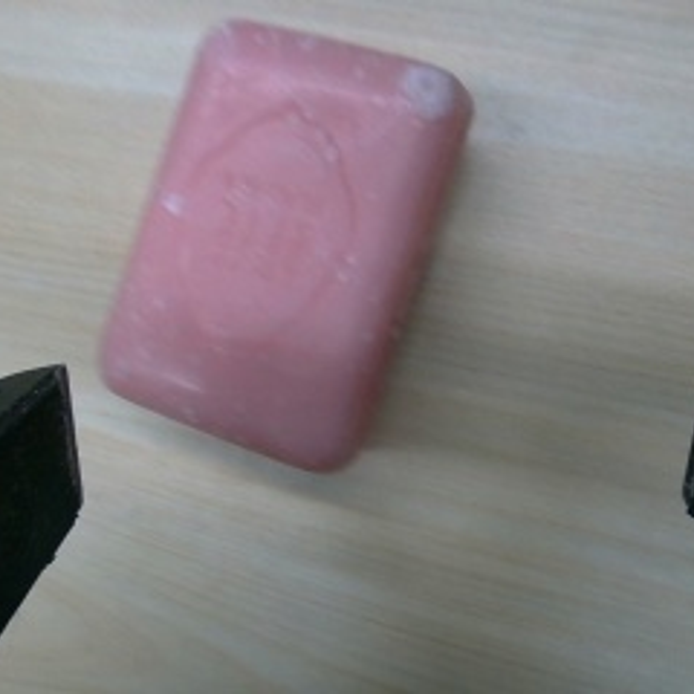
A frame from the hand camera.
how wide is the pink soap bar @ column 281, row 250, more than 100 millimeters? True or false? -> False.
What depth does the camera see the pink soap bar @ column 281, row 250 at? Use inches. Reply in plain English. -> In this image, the depth of the pink soap bar @ column 281, row 250 is roughly 4.5 inches.
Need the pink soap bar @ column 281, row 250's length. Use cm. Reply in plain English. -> The estimate for the length of the pink soap bar @ column 281, row 250 is 7.5 centimeters.
